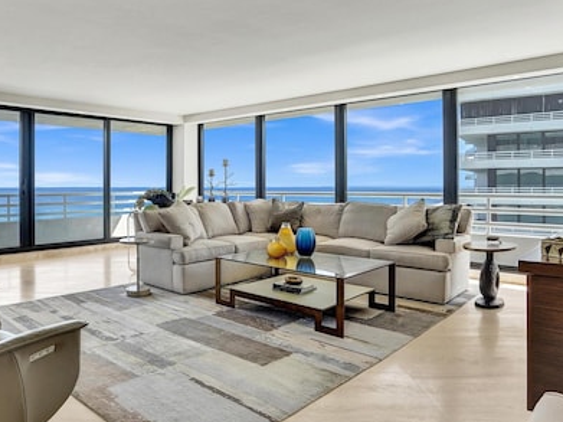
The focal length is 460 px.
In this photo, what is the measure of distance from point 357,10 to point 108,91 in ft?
12.9

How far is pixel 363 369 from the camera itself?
2879 millimetres

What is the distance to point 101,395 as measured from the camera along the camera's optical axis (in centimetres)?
239

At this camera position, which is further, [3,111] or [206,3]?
[3,111]

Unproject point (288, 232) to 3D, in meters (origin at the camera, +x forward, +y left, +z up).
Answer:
(4.31, -0.05, -0.19)

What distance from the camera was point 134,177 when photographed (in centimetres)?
818

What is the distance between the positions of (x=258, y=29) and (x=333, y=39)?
0.73 metres

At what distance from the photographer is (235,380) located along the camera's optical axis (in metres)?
2.63

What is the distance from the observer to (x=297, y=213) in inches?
232

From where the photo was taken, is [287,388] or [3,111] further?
[3,111]

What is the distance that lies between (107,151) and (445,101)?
5.19 m

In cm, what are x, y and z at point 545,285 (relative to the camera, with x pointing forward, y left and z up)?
(218, -112, -31)

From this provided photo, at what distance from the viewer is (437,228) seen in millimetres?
4738

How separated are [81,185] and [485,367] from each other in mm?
6539

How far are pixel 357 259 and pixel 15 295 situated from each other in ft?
10.9

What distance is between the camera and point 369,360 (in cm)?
301

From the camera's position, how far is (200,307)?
410 centimetres

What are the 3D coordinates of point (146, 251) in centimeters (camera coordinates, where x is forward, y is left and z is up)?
(486, 147, -43)

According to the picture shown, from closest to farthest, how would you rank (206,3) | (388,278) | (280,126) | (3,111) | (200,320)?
(206,3)
(200,320)
(388,278)
(3,111)
(280,126)

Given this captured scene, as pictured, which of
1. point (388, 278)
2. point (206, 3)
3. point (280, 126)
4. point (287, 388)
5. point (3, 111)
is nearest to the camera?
point (287, 388)

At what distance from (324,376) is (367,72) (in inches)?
145

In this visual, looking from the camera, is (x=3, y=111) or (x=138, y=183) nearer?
(x=3, y=111)

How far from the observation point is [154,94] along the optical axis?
6.31 meters
